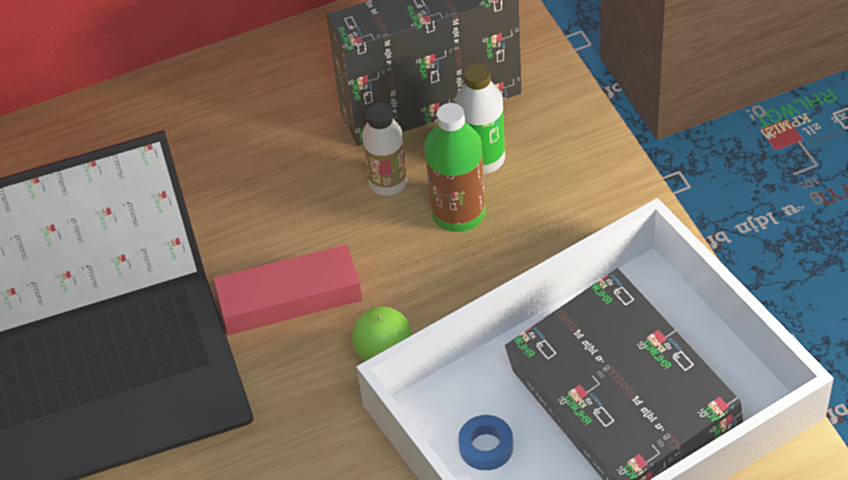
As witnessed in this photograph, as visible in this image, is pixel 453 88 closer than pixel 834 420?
Yes

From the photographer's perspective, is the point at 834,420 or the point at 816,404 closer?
the point at 816,404

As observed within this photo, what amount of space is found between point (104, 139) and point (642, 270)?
0.695 meters

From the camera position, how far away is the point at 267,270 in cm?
206.0

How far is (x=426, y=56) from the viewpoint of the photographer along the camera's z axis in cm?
213.8

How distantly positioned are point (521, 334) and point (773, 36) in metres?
1.451

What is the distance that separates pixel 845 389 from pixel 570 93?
965 millimetres

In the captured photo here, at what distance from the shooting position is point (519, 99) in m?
2.245

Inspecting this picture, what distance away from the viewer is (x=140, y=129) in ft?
7.398

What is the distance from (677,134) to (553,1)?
0.421 meters

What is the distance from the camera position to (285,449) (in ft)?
6.392

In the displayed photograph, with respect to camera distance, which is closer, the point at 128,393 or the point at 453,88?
the point at 128,393

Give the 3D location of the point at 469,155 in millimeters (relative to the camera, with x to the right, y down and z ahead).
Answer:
(51, -95, 2027)

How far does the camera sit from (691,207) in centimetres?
320.3

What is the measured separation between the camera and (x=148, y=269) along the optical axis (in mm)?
2062

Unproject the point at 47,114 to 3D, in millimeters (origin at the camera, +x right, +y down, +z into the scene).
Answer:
(-478, -159, 2281)

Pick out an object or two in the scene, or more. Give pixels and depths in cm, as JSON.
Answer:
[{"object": "box", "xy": [419, 55], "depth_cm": 213.2}]

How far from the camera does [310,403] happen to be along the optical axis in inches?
78.08
